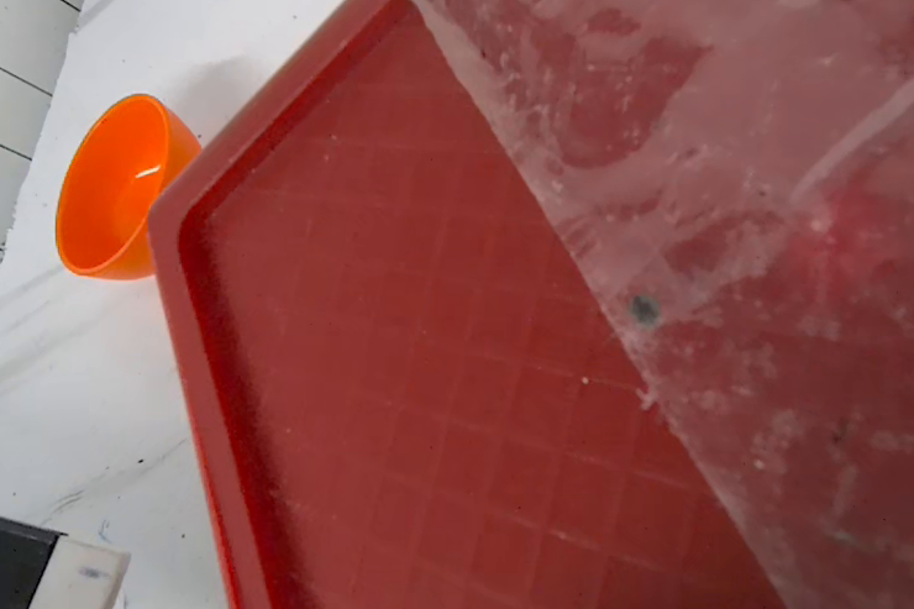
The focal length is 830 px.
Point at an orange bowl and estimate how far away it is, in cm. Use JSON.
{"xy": [138, 143], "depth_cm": 54.1}
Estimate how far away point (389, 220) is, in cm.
14.5
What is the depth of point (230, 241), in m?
0.167
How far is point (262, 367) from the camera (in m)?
0.153
